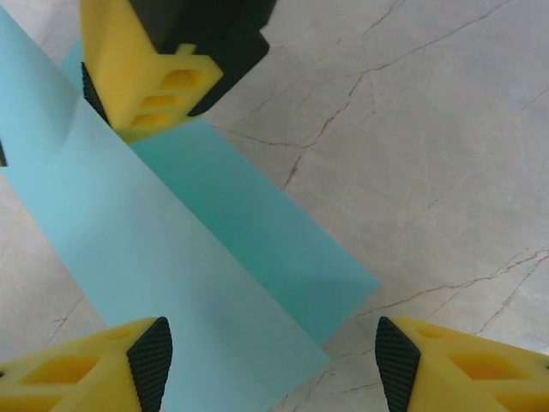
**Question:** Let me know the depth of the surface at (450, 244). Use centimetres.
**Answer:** Close to 11.1 cm.

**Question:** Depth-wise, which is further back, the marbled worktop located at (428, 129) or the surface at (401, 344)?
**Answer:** The marbled worktop located at (428, 129) is further.

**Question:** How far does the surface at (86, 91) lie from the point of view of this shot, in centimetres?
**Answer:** Approximately 10.5 cm.

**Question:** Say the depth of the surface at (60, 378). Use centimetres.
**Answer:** It's about 6.9 cm away.

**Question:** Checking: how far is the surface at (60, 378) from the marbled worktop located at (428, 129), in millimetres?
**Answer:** ~127 mm

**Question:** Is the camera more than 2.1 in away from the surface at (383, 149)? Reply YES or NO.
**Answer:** YES.

